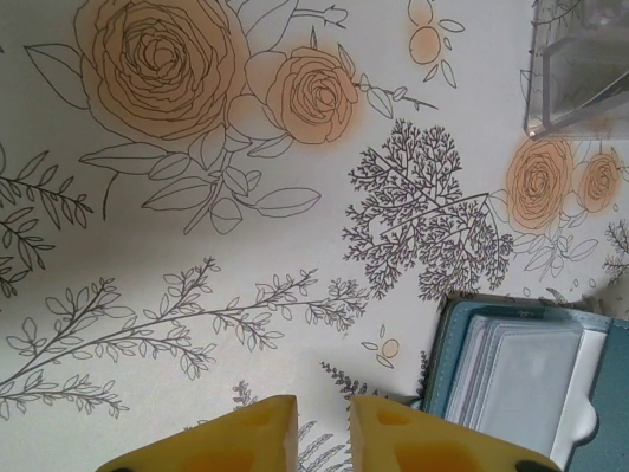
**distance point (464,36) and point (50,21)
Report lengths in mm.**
120

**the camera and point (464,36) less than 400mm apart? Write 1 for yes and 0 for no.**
1

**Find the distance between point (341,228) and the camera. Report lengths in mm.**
145

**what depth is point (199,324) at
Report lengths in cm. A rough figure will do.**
13

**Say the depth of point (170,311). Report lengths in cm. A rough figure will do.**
12

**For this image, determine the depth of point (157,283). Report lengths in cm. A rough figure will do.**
12

